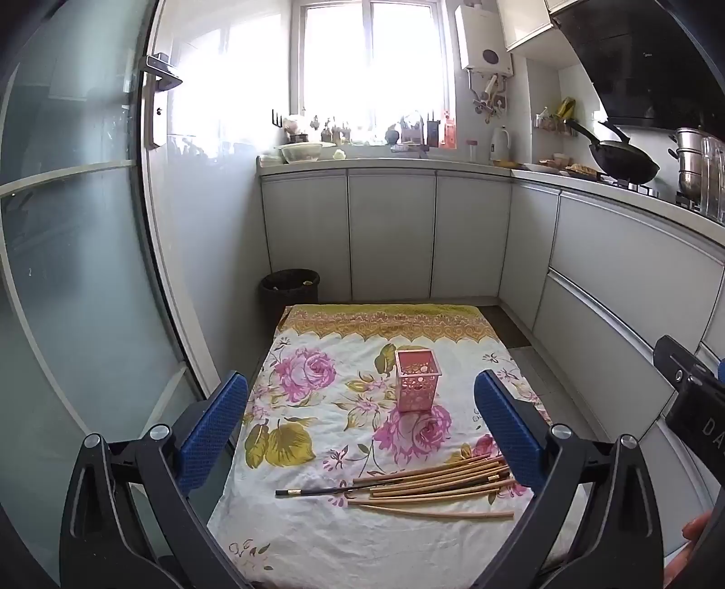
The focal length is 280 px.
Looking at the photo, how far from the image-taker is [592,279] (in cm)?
69.3

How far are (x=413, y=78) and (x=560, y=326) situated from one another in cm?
173.1

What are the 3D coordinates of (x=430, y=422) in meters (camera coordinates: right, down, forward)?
(0.129, 0.239, 0.484)

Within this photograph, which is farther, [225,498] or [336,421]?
[336,421]

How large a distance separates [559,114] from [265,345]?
2040mm

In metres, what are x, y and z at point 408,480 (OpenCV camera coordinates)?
(0.073, 0.292, 0.370)

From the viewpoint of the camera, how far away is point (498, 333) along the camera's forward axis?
126.0 centimetres

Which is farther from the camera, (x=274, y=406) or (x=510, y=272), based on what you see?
(x=510, y=272)

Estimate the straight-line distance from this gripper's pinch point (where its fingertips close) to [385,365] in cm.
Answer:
52.5

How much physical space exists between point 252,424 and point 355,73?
199.4 centimetres

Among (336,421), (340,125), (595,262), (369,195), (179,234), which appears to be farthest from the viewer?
(340,125)

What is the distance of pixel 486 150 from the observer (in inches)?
59.85

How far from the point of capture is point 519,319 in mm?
1269

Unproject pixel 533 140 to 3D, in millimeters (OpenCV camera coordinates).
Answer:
(1015, -928, 1238)

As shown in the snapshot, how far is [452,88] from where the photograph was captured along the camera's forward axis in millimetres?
1389

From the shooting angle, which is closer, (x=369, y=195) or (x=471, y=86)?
(x=369, y=195)

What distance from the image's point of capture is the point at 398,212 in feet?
4.042

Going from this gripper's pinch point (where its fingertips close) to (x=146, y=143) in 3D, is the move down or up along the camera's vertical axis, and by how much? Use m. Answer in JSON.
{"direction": "up", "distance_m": 0.269}

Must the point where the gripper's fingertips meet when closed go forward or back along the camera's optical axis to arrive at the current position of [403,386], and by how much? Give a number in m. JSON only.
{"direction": "forward", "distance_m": 0.349}

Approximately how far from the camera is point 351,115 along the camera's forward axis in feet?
5.130

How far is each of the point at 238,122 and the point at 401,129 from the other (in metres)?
1.086

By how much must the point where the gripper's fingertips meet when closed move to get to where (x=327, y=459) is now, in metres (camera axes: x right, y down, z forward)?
(-0.059, 0.239, 0.281)

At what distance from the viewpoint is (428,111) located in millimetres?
1534

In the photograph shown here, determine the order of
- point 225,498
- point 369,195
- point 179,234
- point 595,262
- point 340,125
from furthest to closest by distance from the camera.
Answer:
1. point 340,125
2. point 369,195
3. point 595,262
4. point 179,234
5. point 225,498

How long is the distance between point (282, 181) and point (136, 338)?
101.8 centimetres

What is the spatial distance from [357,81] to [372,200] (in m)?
1.040

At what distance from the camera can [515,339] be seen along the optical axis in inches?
47.63
